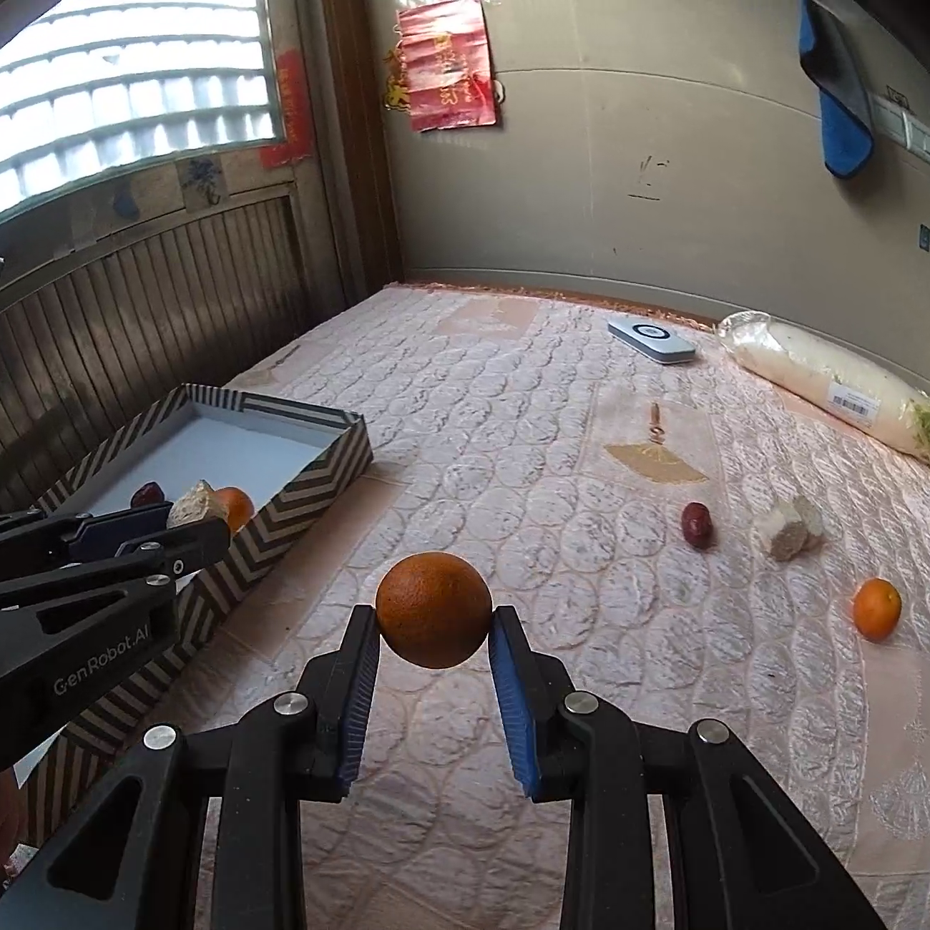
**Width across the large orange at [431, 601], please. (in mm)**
31 mm

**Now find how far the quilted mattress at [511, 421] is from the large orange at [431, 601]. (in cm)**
23.2 cm

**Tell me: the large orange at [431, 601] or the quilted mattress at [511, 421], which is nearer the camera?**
The large orange

